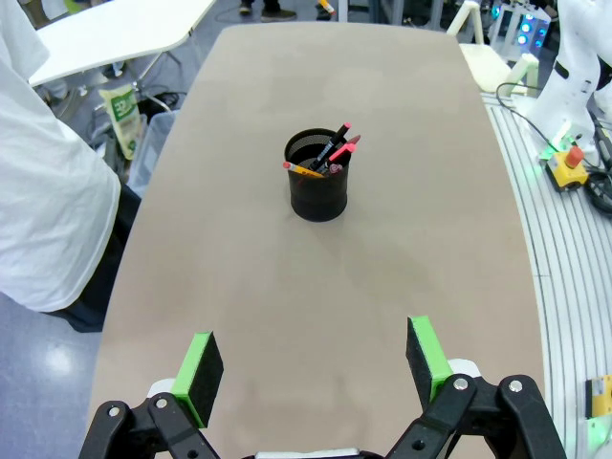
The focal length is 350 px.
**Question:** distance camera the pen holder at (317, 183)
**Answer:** It's roughly 41.2 cm from the lens.

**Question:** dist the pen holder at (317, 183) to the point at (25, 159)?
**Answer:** 45.4 cm or so.

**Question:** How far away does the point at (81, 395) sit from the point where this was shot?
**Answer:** I'd say 122.6 cm.

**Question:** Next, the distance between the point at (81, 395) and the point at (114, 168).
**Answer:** 111.1 cm

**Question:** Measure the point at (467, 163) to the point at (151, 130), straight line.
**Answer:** It's about 175.9 cm.

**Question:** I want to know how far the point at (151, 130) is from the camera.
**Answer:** It's about 176.4 cm away.

